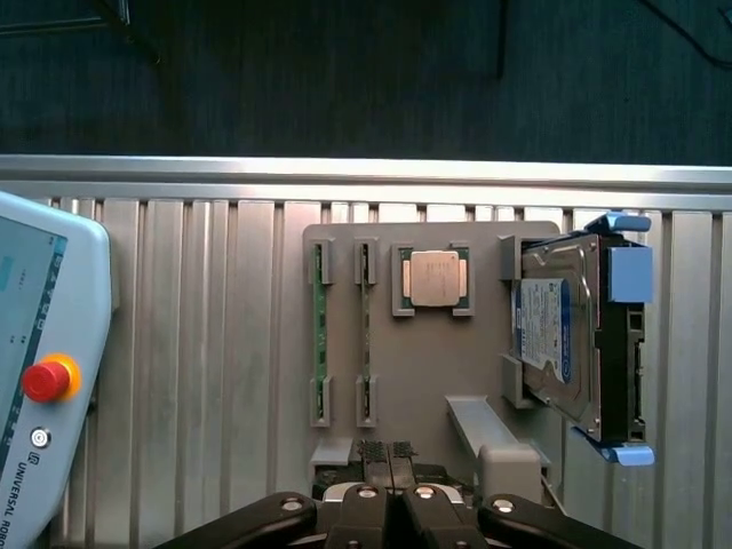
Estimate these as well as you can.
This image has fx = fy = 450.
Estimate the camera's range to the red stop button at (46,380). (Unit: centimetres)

32.8 cm

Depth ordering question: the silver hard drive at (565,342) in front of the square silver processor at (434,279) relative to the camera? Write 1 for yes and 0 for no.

1

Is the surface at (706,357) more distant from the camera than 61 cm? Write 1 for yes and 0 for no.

0

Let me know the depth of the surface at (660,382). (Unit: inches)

14.4 in

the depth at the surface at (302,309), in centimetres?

37.7 cm

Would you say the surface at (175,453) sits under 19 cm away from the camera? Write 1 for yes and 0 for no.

0

